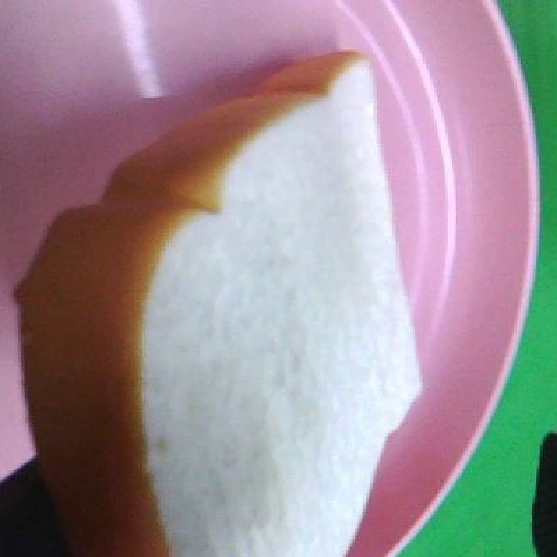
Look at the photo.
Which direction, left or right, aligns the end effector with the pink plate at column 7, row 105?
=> Left
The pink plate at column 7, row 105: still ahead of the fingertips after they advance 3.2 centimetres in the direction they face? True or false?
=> True
